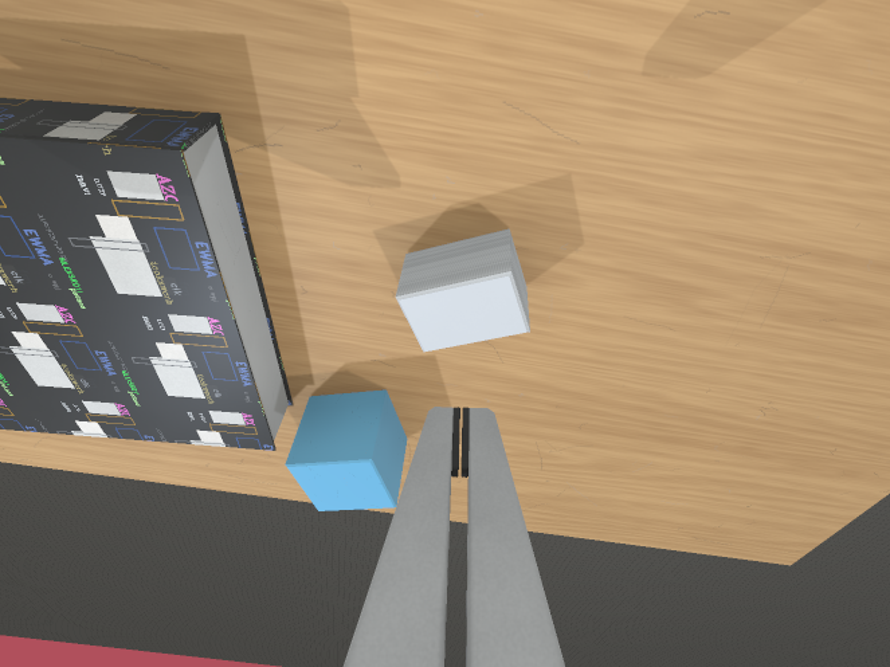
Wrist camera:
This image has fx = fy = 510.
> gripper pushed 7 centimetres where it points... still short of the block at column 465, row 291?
No
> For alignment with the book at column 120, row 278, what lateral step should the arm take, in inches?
Left 4.9 inches
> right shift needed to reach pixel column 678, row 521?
Yes
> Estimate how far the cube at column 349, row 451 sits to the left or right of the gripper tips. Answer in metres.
Left 0.052 metres
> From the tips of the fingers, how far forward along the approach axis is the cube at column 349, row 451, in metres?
Approx. 0.044 metres
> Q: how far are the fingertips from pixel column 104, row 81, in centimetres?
Approx. 15.8 centimetres
